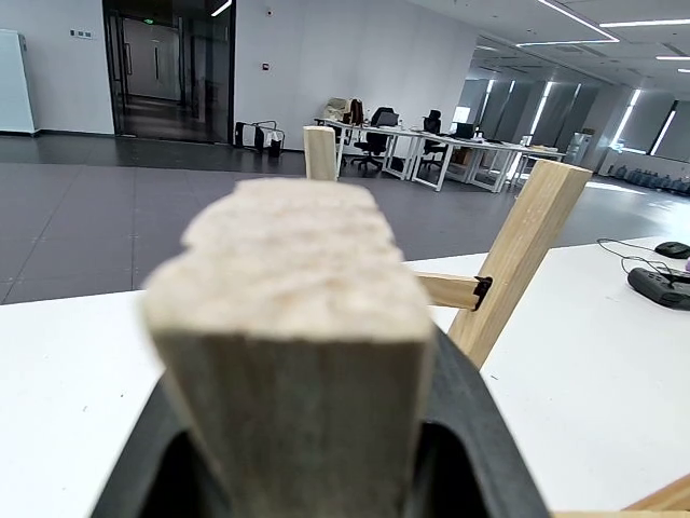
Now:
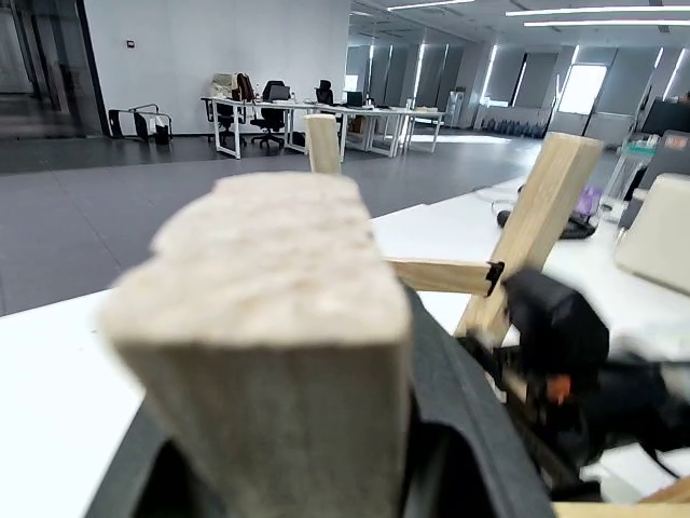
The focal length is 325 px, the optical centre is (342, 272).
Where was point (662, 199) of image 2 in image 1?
out of view
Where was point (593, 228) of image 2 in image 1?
out of view
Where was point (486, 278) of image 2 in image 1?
moved
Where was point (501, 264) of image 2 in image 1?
moved
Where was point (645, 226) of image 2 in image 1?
out of view
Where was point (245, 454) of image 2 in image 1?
on the gripper
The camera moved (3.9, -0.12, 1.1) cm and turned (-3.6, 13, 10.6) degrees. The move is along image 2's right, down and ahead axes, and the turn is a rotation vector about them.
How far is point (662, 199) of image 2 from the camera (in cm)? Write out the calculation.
Match in image 1: out of view, so can't triangulate
Depth ≈ 60.8 cm
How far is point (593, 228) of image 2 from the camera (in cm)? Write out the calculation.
Match in image 1: out of view, so can't triangulate
Depth ≈ 80.3 cm
